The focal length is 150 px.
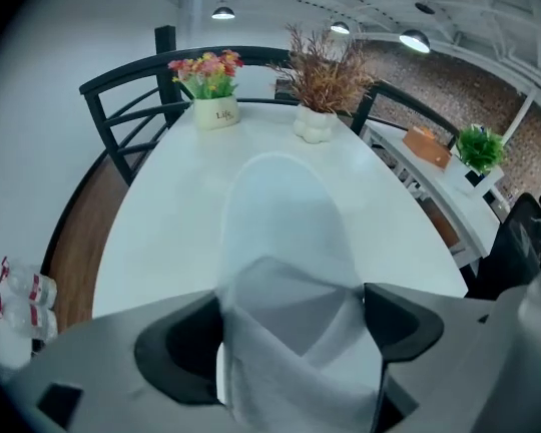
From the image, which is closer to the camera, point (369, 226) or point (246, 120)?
point (369, 226)

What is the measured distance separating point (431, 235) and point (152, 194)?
0.555 metres

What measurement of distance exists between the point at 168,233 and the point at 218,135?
0.945 feet

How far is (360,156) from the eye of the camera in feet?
1.181

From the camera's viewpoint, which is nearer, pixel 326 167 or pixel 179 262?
pixel 179 262

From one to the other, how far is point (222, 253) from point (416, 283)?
292 millimetres

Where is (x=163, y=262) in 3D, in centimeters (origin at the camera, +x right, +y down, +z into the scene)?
(-14.1, 5.9, 17.9)

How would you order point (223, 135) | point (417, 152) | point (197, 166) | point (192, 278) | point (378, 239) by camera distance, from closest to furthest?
1. point (192, 278)
2. point (378, 239)
3. point (197, 166)
4. point (223, 135)
5. point (417, 152)

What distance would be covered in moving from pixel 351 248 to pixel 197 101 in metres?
0.502

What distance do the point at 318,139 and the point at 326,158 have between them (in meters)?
0.084

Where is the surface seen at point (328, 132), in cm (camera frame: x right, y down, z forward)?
(15.6, -23.6, 36.7)

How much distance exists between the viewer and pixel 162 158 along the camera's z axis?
0.995 ft

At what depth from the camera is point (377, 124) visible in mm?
635

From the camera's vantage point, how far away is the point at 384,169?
0.335 meters

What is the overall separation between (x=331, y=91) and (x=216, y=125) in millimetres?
316

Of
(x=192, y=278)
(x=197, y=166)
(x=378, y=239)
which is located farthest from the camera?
(x=197, y=166)

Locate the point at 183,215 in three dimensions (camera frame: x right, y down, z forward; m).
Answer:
(-0.133, 0.000, 0.221)

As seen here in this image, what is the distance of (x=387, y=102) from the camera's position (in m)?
2.943

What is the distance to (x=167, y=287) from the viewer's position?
0.161m

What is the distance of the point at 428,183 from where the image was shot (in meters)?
0.382

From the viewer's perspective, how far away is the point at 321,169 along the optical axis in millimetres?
306

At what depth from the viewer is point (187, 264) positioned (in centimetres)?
18.1

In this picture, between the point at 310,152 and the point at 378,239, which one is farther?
the point at 310,152
